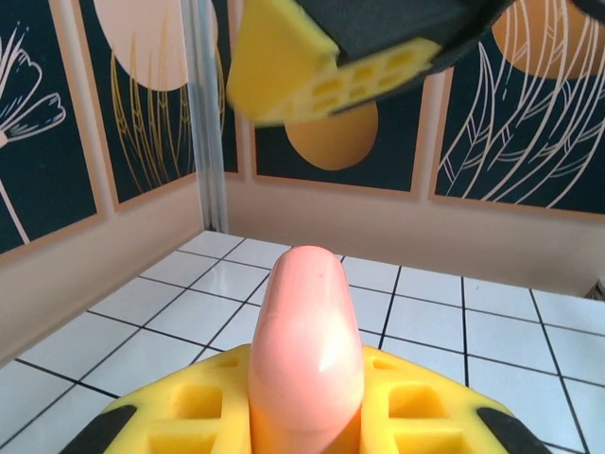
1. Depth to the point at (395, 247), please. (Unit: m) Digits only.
0.715
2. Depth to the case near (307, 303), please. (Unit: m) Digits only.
0.073
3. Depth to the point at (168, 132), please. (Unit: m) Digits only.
0.679
